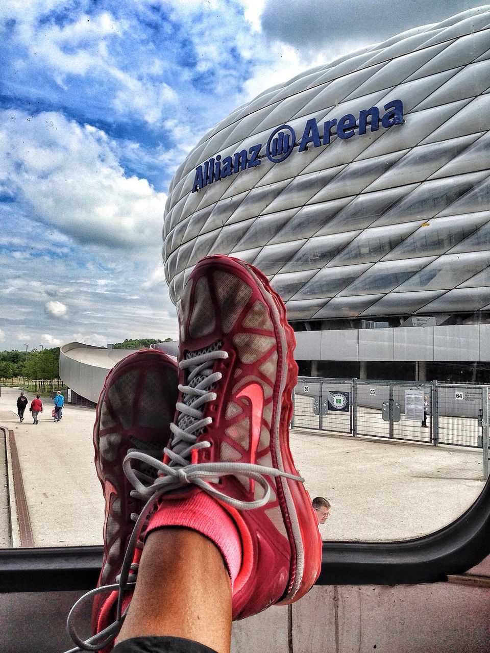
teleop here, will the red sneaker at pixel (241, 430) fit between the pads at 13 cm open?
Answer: yes
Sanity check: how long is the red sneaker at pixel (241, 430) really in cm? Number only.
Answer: 27.5
